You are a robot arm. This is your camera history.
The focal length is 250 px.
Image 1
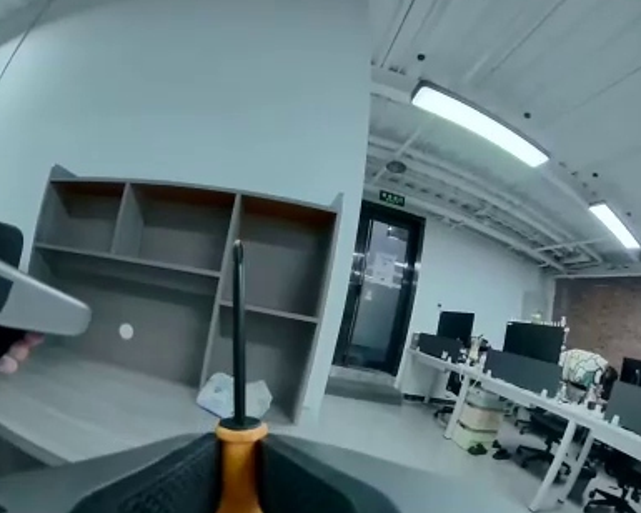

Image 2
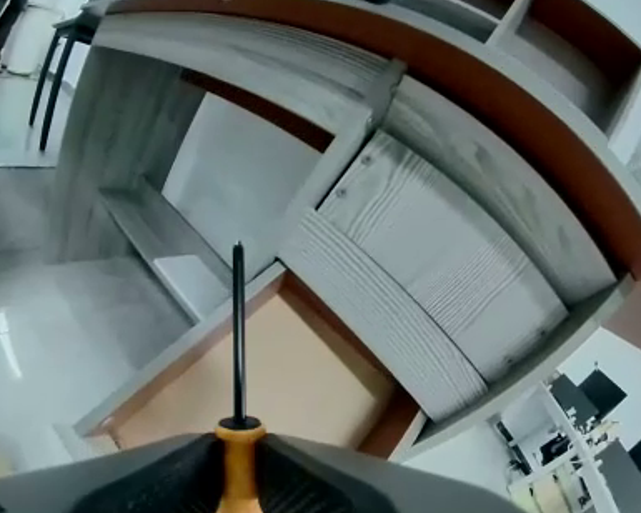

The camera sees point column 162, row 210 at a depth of 2 feet.
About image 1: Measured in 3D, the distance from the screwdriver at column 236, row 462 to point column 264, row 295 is 2 feet.
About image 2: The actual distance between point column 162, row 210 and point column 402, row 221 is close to 2 feet.
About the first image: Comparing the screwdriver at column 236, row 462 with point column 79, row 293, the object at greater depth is point column 79, row 293.
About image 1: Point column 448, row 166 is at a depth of 9 feet.
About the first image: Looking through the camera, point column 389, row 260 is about 12 feet away.
